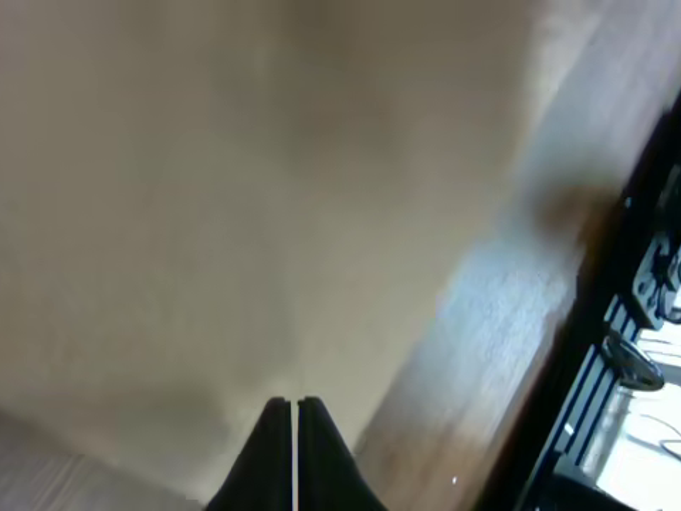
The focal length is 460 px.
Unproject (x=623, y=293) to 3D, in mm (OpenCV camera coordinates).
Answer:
(216, 29, 372)

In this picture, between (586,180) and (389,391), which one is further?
(586,180)

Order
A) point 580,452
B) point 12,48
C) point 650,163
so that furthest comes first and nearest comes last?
1. point 650,163
2. point 580,452
3. point 12,48

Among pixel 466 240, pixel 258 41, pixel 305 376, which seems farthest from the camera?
pixel 466 240

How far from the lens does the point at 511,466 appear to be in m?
0.338

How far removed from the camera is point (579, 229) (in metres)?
0.369

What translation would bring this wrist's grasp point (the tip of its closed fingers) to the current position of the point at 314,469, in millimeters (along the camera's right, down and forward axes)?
(6, -3, -29)

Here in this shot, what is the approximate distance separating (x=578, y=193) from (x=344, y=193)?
215mm

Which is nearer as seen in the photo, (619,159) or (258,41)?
(258,41)

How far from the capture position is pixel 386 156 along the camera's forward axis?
10.08 inches

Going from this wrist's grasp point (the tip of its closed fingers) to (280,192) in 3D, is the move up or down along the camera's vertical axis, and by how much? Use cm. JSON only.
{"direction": "up", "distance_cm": 6.4}

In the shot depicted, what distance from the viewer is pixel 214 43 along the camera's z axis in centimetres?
19.7

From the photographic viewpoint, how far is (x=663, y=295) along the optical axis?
38.6 centimetres

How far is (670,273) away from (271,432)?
0.411 meters

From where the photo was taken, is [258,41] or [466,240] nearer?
[258,41]

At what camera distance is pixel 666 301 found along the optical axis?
0.388 m

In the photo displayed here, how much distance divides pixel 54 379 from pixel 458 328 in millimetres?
227

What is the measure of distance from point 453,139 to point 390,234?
0.074m

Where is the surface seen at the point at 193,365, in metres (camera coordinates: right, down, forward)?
(-0.067, 0.050, 0.203)

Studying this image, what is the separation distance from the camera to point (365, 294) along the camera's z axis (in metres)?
0.255

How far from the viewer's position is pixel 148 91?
183 millimetres

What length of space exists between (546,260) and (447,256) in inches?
4.03

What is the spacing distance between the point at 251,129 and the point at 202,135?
0.024m

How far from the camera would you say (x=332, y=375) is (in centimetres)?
24.7

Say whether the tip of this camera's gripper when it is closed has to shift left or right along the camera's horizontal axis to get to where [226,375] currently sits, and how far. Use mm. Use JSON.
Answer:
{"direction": "left", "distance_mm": 44}

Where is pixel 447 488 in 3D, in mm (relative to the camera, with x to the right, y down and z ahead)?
(70, 153, 307)

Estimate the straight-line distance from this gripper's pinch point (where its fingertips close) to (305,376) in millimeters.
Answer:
146
